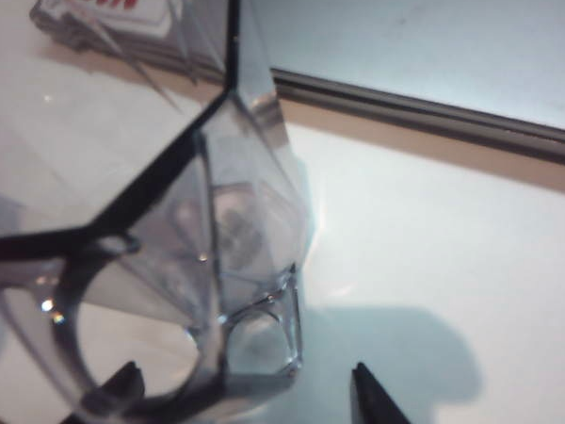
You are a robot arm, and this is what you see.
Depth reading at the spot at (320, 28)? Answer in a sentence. It's roughly 0.183 meters from the lens.
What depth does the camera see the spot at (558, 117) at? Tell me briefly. Roughly 0.143 meters.
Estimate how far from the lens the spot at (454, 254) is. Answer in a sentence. I'd say 0.152 meters.
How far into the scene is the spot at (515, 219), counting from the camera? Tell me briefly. Maybe 0.152 meters.
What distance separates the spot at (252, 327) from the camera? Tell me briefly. Maybe 0.158 meters.
